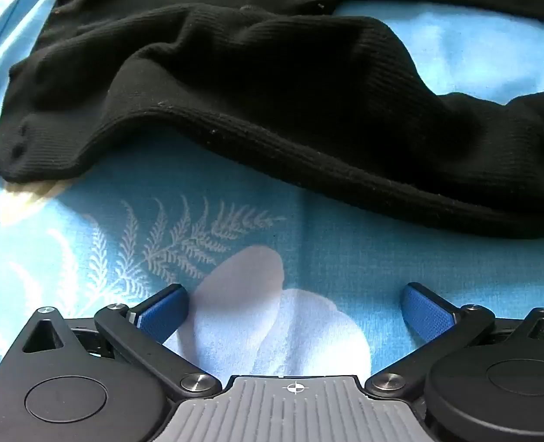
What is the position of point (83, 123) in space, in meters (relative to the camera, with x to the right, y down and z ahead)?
(-0.126, -0.063, 0.182)

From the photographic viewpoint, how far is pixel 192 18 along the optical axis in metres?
0.157

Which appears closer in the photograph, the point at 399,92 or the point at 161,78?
the point at 399,92

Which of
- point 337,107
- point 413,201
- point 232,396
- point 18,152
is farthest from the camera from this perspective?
point 18,152

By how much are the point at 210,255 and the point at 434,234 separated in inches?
4.28

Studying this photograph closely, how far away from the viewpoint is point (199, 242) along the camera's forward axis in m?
0.156

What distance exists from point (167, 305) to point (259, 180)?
0.252 ft

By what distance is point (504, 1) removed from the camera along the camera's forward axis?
18.6 cm

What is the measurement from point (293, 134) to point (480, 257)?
11.2 centimetres

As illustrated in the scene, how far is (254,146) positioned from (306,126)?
4.1 centimetres

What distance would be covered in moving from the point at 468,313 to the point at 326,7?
0.222 meters

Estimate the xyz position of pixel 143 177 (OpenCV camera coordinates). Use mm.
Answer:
(-72, -24, 171)

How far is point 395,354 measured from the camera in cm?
12.8

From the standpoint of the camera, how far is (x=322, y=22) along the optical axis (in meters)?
0.137

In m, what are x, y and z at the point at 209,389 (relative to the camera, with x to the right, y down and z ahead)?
(-0.014, 0.038, 0.065)

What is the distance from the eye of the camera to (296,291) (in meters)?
0.143

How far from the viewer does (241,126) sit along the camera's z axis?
123mm

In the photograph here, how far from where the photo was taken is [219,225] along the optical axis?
0.517ft

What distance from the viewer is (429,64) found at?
184 millimetres

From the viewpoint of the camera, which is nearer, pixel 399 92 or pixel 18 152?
pixel 399 92

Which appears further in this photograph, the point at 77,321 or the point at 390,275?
the point at 390,275

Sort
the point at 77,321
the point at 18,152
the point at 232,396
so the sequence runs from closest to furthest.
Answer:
1. the point at 232,396
2. the point at 77,321
3. the point at 18,152
